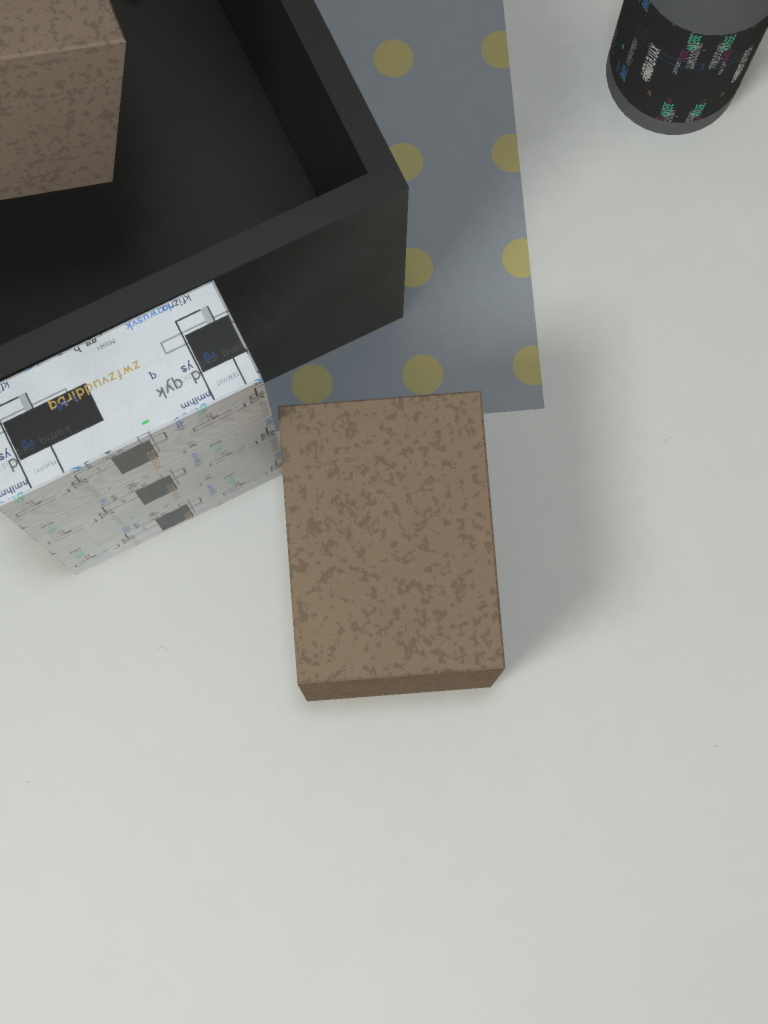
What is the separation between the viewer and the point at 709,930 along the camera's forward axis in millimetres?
792

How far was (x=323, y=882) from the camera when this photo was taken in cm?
79.5

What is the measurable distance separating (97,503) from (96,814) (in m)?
0.154

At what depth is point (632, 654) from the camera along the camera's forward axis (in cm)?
80.9

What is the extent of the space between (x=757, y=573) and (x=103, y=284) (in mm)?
292

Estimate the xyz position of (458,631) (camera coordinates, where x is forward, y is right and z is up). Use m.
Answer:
(0.714, 0.026, -0.042)

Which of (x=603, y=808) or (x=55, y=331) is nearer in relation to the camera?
(x=55, y=331)

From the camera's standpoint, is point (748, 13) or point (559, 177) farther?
point (559, 177)

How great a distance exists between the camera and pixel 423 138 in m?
0.843

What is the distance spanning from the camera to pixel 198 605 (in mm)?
812

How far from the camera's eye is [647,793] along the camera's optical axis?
2.627 ft

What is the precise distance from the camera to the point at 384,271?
749mm

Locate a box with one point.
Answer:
[135, 431]

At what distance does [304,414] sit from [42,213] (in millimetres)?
179

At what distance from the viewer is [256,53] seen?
2.646 feet

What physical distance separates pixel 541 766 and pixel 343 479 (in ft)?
0.520

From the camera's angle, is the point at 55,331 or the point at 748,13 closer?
the point at 55,331

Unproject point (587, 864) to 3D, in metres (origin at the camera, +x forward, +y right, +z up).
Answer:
(0.796, 0.080, -0.139)
